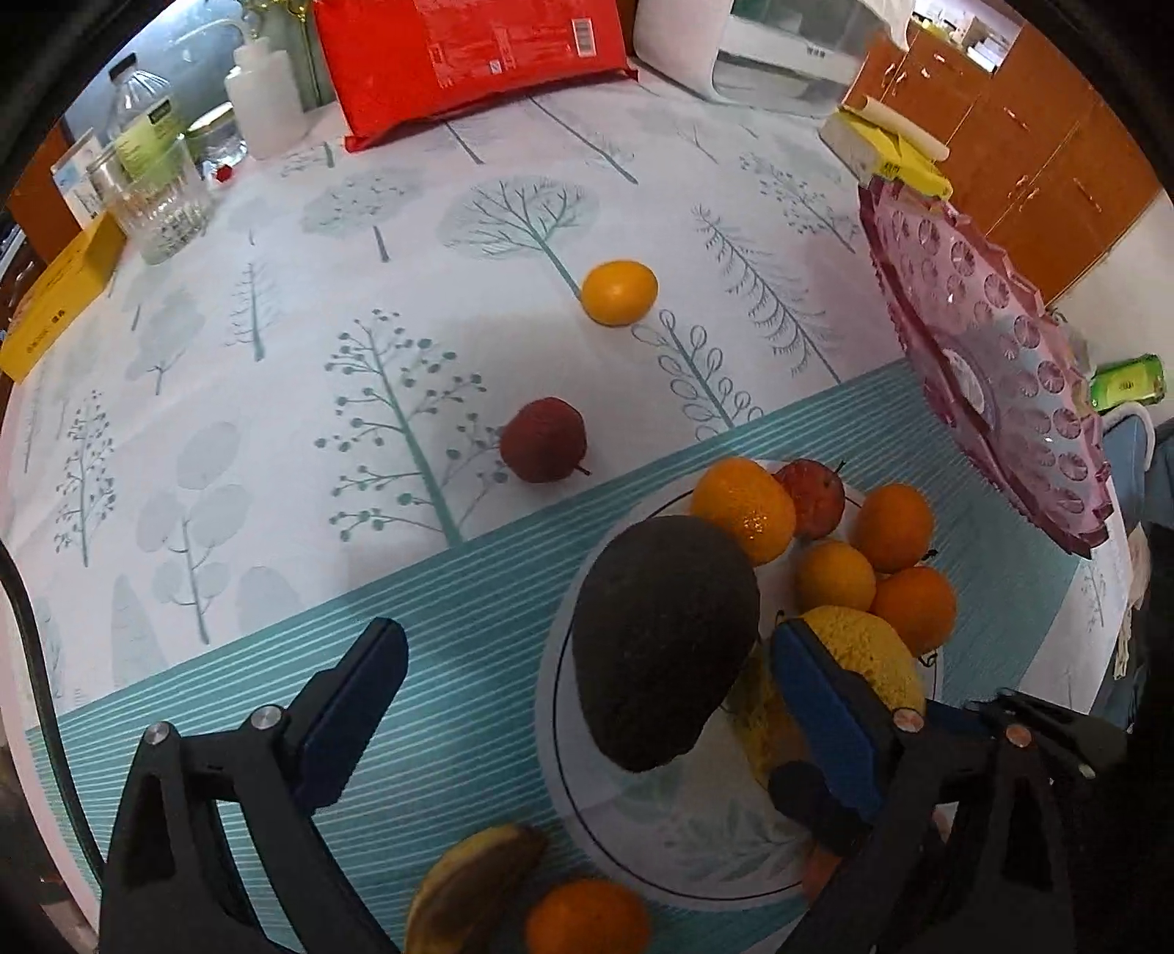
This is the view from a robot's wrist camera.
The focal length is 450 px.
Measuring distance in pixels from the image's bottom edge, which of the dark avocado or the dark red round fruit at column 544, row 442 is farther?
A: the dark avocado B: the dark red round fruit
=> B
If pixels are streamed from the bottom row upward, does the dark red round fruit at column 544, row 442 arrive after the dark avocado?
A: yes B: no
=> A
